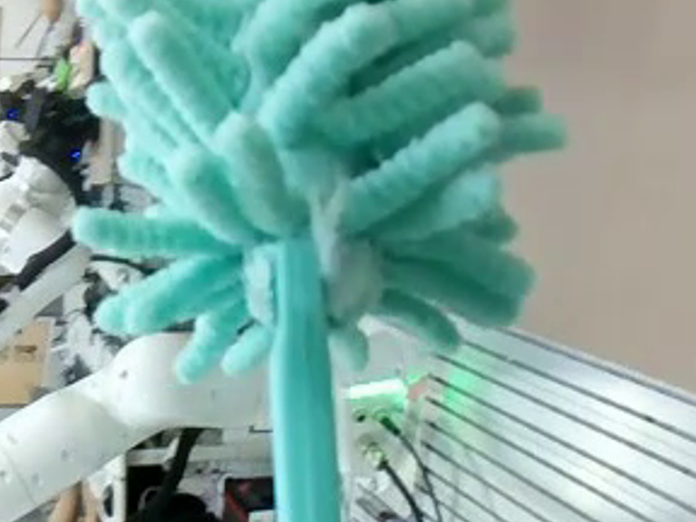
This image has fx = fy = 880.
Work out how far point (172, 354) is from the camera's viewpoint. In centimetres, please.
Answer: About 95.5 centimetres
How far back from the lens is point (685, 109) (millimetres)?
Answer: About 547 millimetres
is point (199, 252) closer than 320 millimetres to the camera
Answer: Yes
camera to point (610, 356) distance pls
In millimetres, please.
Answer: About 604 millimetres
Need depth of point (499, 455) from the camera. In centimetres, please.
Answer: About 94.2 centimetres
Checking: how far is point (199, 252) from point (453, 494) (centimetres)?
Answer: About 92.4 centimetres
